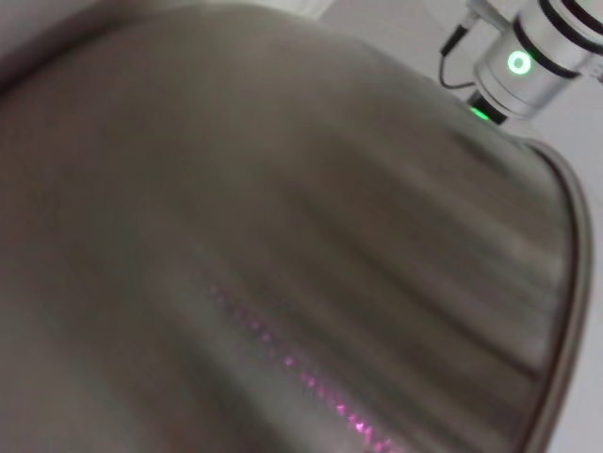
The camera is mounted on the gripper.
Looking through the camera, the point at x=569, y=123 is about 55 cm away.
